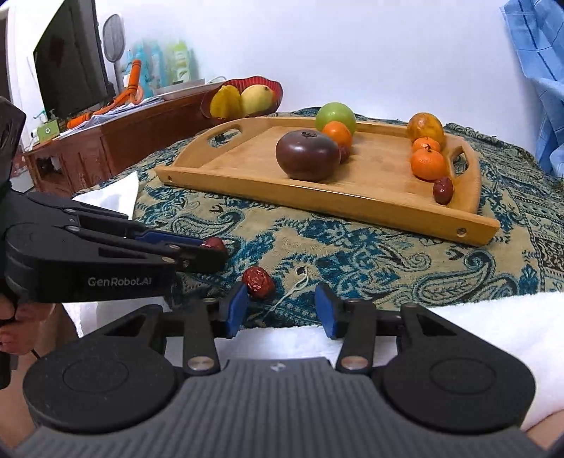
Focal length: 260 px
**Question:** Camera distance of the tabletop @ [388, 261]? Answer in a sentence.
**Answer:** In this image, the depth of the tabletop @ [388, 261] is roughly 18.2cm.

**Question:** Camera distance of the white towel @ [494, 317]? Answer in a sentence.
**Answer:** In this image, the depth of the white towel @ [494, 317] is roughly 10.7cm.

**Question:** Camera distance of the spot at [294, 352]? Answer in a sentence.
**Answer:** In this image, the depth of the spot at [294, 352] is roughly 12.2cm.

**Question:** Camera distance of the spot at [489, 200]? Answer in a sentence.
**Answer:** In this image, the depth of the spot at [489, 200] is roughly 22.0cm.

